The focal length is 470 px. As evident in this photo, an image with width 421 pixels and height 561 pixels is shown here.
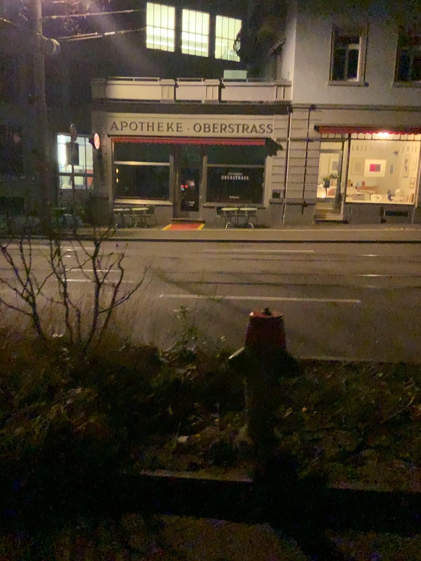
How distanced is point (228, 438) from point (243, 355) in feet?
1.66

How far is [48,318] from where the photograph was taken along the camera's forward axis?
3342 mm

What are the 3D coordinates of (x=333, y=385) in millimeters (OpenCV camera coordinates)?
(843, 760, 3188)

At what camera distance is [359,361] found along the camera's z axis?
3525 mm

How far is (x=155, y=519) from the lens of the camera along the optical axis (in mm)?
2135

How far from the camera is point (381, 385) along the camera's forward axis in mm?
3143

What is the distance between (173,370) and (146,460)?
2.81 ft

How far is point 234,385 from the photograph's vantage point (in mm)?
2961

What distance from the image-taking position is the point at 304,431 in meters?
2.63

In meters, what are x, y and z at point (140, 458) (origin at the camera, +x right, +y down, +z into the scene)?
(-0.36, 0.96, 2.45)

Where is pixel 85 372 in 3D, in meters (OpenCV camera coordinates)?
(-0.80, 0.63, 3.01)

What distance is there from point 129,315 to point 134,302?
104 mm

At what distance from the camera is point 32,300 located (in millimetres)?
2969

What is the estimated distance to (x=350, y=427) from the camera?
2.70 metres

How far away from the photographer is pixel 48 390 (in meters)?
2.92
